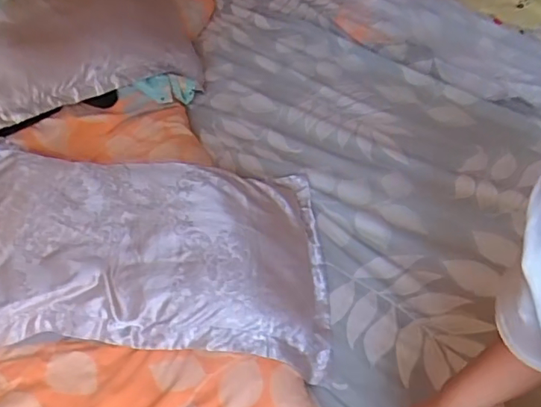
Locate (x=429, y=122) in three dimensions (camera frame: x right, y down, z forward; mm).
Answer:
(400, -206, 1364)

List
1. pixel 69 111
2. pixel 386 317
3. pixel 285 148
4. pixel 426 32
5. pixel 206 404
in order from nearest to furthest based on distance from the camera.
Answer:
1. pixel 206 404
2. pixel 386 317
3. pixel 69 111
4. pixel 285 148
5. pixel 426 32

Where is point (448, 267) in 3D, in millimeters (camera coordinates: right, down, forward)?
(357, 131, 1076)

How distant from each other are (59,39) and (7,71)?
14.8cm

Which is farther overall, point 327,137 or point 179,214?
point 327,137

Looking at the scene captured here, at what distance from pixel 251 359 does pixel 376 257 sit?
0.38 meters

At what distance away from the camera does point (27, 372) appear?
827mm

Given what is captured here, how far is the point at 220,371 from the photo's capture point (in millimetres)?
819

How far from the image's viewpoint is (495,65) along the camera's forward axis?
1516 millimetres

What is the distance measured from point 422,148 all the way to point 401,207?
198mm

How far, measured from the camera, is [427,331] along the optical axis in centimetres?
95.9

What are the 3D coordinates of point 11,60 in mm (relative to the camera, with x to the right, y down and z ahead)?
(-591, -324, 1134)

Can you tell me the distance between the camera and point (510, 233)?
3.721ft

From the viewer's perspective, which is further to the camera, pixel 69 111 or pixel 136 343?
pixel 69 111

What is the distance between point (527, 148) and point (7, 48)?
124.7 centimetres

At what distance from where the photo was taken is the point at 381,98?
4.690ft

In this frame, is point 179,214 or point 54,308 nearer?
point 54,308

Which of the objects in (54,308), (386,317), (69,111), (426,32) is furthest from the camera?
(426,32)

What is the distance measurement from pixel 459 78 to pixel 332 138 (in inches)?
17.02

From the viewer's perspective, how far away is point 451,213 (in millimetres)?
1171

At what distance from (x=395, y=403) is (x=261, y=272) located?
0.32 metres

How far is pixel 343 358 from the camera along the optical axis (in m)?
0.93

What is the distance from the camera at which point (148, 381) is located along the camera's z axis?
0.81 m
